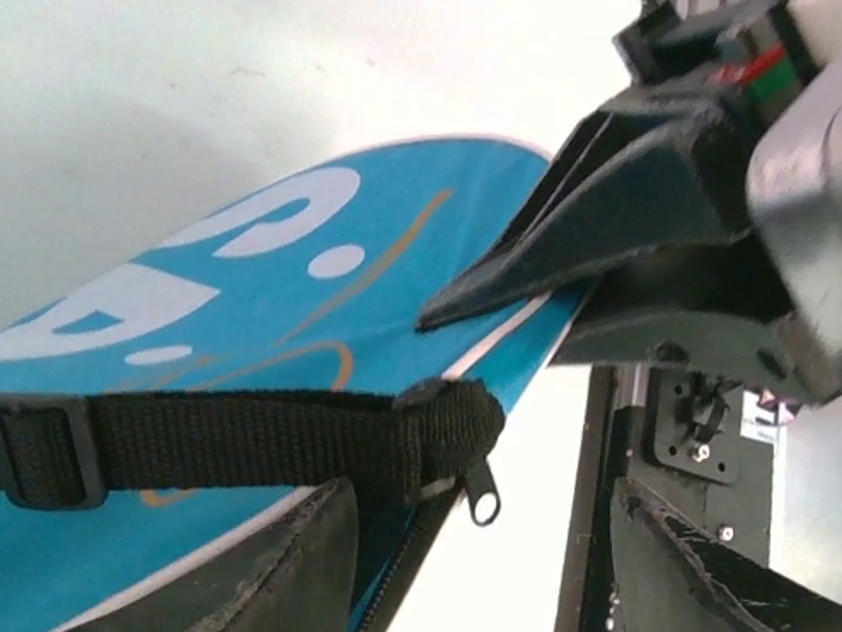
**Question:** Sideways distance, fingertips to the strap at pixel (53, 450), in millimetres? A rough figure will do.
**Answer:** Left: 86 millimetres.

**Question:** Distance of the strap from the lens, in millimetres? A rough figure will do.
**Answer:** Roughly 146 millimetres.

